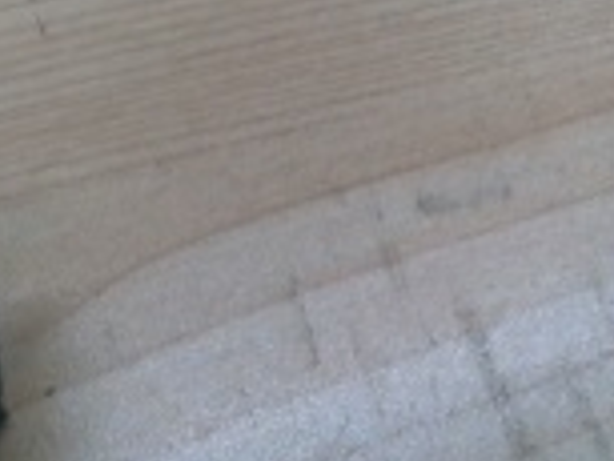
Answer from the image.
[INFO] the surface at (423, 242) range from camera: 109 mm
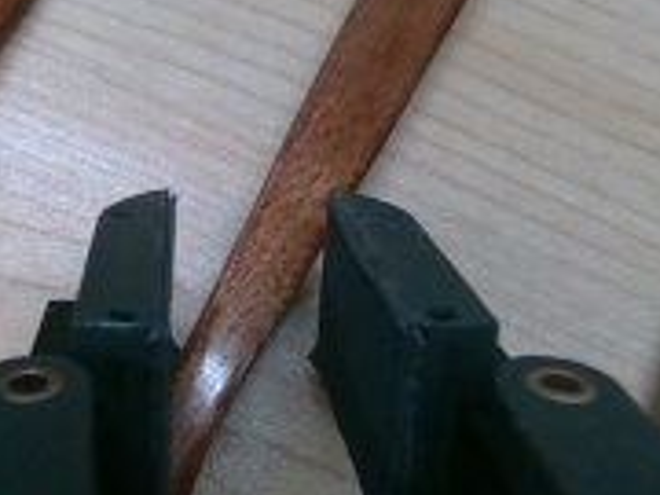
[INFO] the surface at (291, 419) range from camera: 114 mm
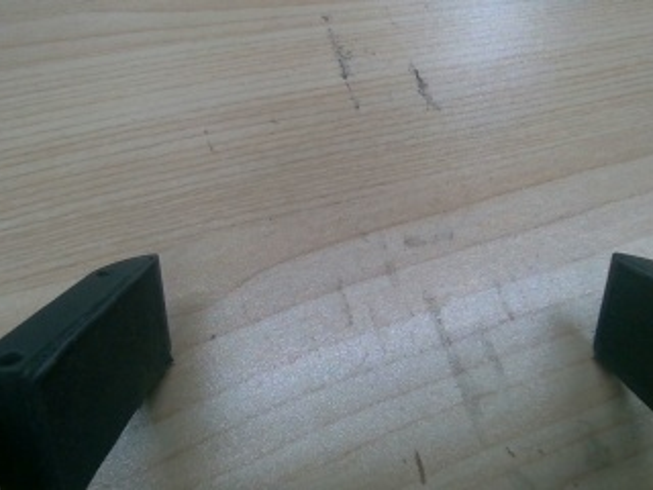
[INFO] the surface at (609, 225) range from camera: 109 mm
